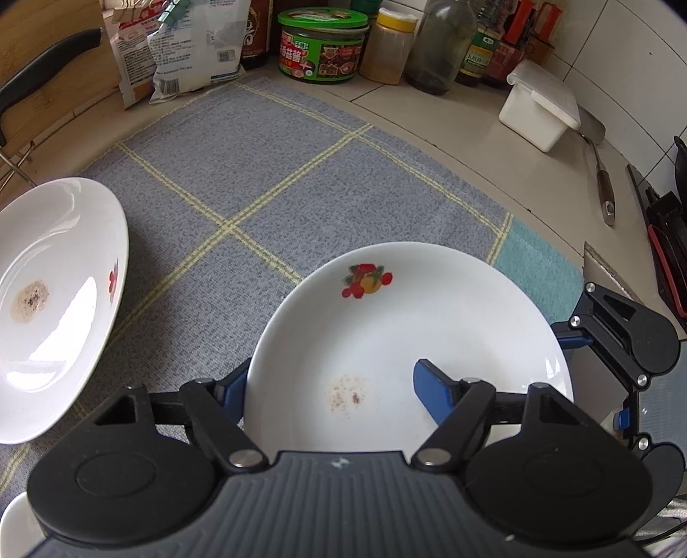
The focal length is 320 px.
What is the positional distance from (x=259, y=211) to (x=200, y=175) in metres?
0.064

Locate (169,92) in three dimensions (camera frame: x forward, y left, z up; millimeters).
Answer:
(267, 187, 208)

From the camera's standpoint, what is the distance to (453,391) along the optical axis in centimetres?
10.4

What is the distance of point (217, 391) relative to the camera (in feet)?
0.324

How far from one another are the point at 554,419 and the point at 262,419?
4.26 inches

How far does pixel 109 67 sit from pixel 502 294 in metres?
0.369

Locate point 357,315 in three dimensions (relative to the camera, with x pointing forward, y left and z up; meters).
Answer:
(0.173, -0.008, -0.017)

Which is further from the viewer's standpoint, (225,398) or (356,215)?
(356,215)

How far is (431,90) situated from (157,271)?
1.255 feet

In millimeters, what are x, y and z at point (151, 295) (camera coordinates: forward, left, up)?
(170, 115, -7)

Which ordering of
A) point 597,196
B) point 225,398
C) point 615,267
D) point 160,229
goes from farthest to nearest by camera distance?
point 597,196
point 615,267
point 160,229
point 225,398

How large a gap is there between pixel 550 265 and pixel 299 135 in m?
0.250

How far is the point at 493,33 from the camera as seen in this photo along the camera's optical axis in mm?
327

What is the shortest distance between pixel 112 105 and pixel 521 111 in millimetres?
514

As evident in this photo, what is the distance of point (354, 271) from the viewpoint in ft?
0.545

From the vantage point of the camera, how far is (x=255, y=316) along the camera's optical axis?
0.176 meters

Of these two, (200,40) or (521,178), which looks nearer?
(200,40)

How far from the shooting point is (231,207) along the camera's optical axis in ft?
0.690

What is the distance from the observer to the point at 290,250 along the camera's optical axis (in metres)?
0.201

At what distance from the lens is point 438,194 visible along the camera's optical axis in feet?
0.832

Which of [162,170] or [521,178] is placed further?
[521,178]

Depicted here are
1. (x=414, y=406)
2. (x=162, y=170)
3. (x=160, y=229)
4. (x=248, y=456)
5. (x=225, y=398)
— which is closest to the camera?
(x=248, y=456)

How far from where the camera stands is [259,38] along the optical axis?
29.1 cm
